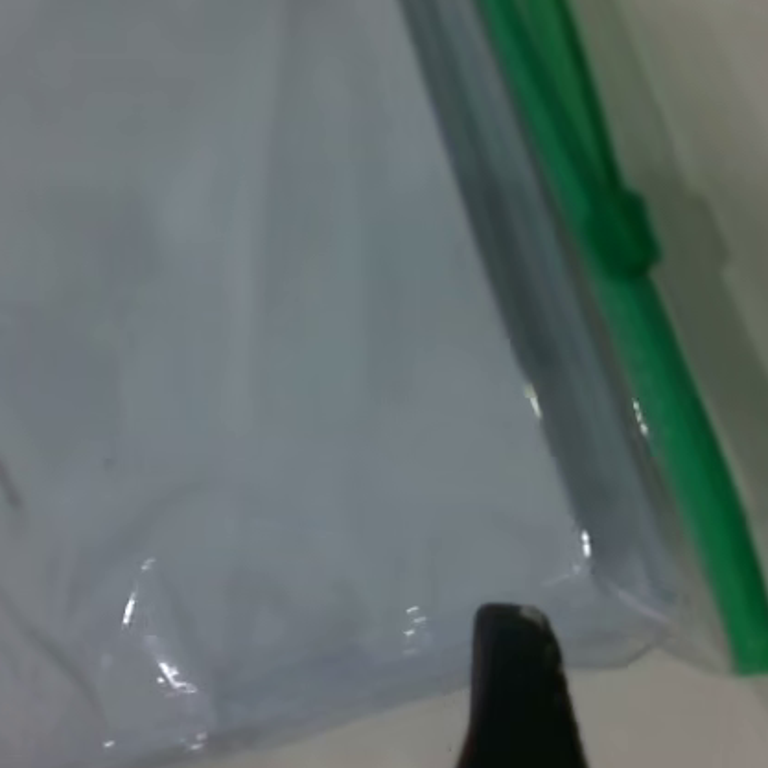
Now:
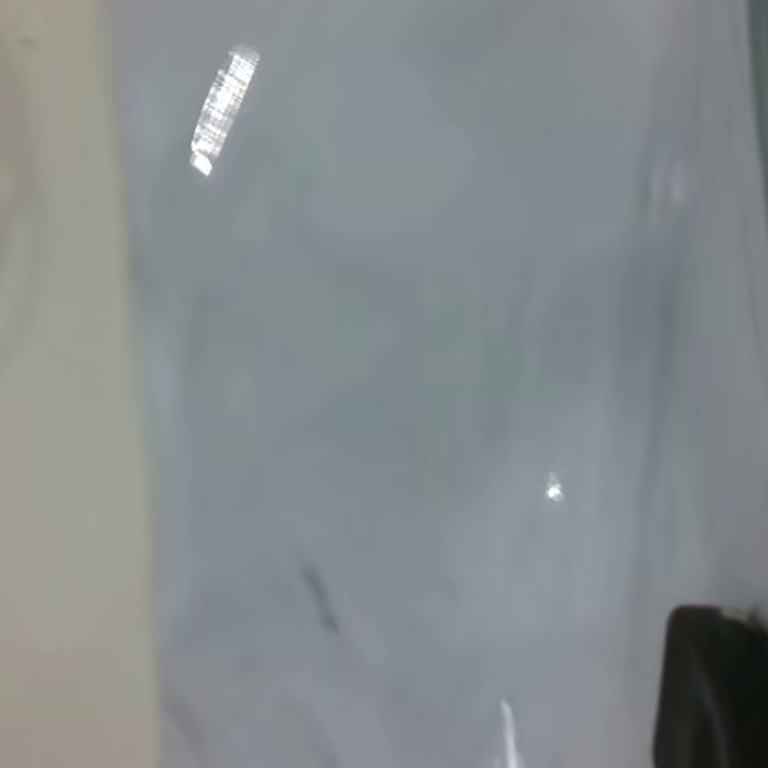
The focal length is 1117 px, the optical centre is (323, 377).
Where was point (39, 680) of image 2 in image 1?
out of view
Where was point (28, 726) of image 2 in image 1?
out of view
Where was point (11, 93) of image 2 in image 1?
out of view
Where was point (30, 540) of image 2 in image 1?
out of view
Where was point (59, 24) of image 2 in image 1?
out of view
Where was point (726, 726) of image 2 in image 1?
on the gripper
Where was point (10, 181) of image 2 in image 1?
out of view
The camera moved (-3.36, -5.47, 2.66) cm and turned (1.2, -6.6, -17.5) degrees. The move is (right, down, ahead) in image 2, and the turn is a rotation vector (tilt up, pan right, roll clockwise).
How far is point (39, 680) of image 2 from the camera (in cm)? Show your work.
Same point in image 1: out of view, so can't triangulate
Depth ≈ 31.7 cm
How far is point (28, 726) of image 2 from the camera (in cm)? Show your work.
Same point in image 1: out of view, so can't triangulate
Depth ≈ 31.7 cm
